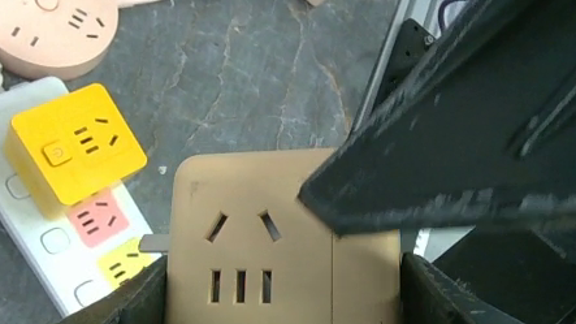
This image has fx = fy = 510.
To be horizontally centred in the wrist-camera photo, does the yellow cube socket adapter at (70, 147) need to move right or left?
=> right
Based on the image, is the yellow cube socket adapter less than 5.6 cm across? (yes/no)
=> no
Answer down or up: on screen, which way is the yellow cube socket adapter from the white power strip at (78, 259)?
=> up
